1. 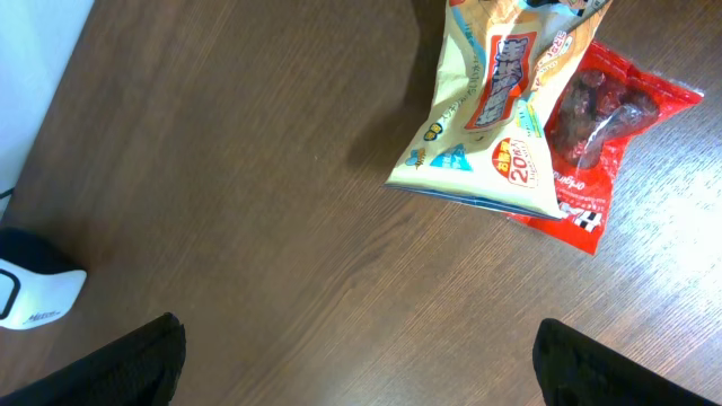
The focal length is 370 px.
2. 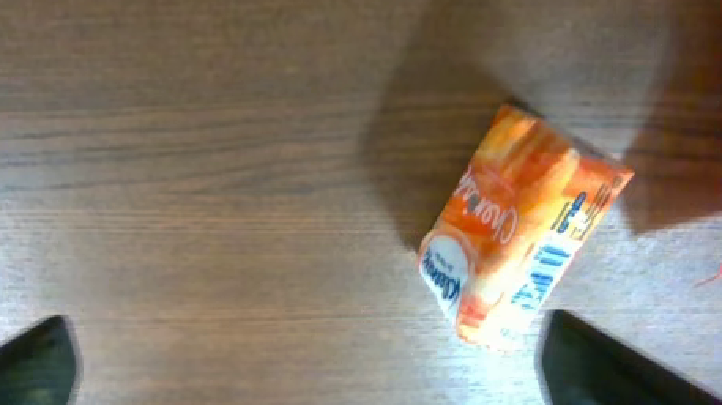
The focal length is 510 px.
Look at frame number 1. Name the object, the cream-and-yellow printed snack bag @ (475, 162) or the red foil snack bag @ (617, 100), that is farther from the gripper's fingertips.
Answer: The red foil snack bag
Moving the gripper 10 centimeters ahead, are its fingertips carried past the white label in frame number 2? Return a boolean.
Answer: True
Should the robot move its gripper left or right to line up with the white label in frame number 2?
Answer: Right
